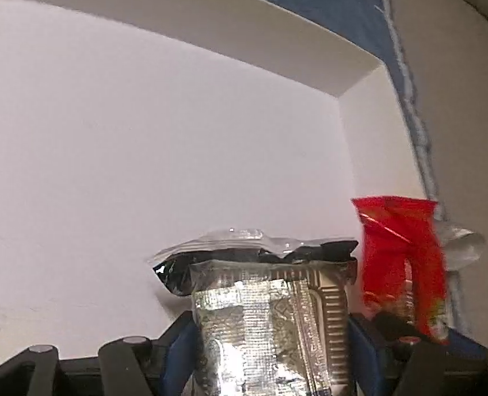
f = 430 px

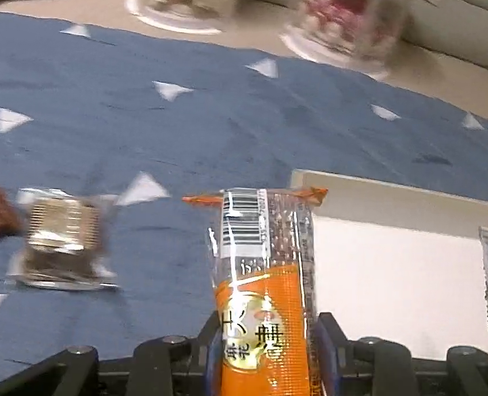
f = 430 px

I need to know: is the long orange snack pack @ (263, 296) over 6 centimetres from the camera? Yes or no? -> Yes
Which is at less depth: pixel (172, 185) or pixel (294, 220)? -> Pixel (294, 220)
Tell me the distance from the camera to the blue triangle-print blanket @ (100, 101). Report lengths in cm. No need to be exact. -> 45 centimetres
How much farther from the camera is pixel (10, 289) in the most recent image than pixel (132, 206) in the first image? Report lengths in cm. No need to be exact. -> 8 centimetres
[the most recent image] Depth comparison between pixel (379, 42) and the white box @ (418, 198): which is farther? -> Pixel (379, 42)
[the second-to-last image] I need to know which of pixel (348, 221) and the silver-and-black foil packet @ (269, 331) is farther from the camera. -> Pixel (348, 221)
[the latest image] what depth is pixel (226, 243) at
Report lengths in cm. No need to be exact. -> 14 centimetres
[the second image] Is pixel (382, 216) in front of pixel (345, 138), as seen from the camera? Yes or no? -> Yes
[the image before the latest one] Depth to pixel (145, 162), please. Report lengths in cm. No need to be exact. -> 22 centimetres
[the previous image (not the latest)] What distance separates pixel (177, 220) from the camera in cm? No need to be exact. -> 22 centimetres
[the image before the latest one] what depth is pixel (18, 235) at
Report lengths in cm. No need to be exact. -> 17 centimetres
